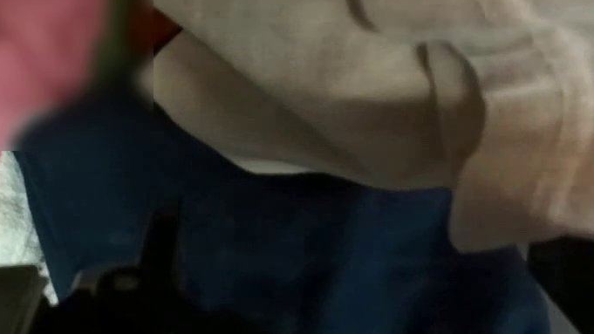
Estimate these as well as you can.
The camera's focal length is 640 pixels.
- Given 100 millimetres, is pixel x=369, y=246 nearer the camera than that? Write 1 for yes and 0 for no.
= 0
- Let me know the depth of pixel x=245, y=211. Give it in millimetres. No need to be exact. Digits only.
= 217
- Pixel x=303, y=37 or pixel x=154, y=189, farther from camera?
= pixel x=154, y=189
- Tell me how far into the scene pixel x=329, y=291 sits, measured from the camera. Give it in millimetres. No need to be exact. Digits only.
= 204
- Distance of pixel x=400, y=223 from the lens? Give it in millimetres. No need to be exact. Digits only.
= 204
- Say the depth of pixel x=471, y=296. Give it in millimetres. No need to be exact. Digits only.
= 201
